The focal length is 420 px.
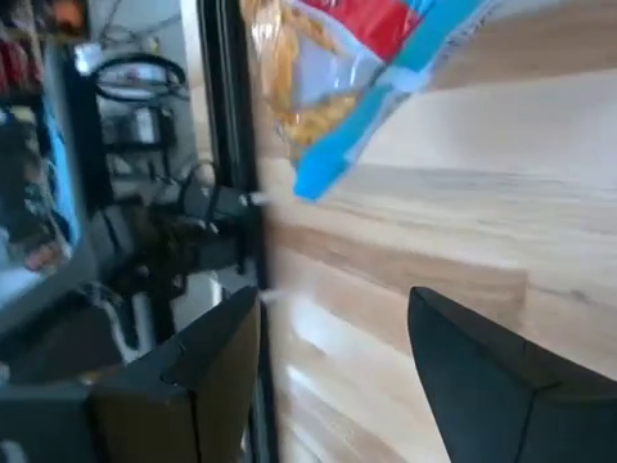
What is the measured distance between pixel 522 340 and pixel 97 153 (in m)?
0.833

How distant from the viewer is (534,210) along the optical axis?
0.651 feet

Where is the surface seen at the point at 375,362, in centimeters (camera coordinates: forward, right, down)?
(31.6, 5.1, 9.9)

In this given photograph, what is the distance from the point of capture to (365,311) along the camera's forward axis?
1.039ft

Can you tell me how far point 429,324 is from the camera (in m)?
0.089

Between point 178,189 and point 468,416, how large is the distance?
0.472 meters

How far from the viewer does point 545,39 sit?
18.2 centimetres

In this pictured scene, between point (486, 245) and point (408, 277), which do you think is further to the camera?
point (408, 277)

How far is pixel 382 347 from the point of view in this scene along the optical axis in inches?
12.12

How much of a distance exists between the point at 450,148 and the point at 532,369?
0.185 meters

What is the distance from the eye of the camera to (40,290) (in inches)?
15.30

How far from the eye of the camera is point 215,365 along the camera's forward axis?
2.56 inches

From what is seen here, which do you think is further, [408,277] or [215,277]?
[215,277]

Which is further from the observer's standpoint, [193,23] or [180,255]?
[193,23]

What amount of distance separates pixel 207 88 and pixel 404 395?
36.4 cm

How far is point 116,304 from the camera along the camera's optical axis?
15.80 inches

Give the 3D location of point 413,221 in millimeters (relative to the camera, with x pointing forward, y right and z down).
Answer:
(263, 66, -6)
